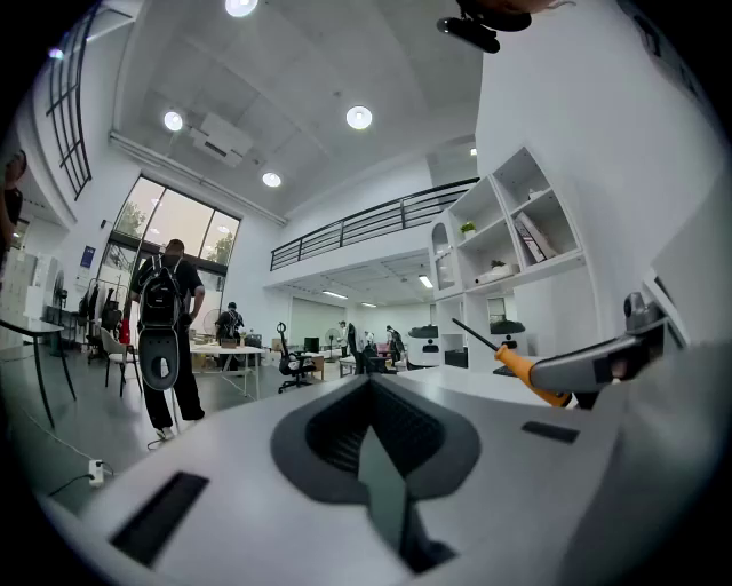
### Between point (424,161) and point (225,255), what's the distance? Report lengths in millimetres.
Somewhere around 6213 millimetres.

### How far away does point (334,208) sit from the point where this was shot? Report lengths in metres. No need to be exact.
Depth: 4.63 metres.

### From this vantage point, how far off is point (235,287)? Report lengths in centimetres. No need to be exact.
About 436 centimetres.

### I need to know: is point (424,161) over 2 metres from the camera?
yes

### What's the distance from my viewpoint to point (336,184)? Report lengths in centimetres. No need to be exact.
It's 458 centimetres away.

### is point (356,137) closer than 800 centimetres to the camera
yes

